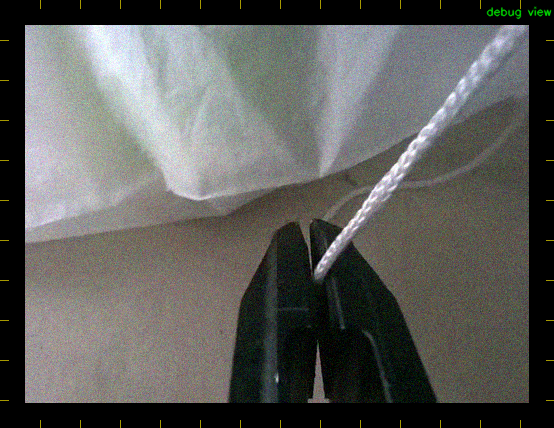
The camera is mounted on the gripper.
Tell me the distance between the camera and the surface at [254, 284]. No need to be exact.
Maybe 7 centimetres.
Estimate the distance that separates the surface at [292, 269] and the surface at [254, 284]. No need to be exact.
Straight line: 1 centimetre.
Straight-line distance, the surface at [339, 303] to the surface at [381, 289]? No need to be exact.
That's roughly 1 centimetre.
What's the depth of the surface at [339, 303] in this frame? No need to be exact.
I'd estimate 6 centimetres.
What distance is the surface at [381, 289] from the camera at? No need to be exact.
Roughly 7 centimetres.
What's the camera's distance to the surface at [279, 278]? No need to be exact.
7 centimetres.
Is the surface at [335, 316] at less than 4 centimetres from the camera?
No.
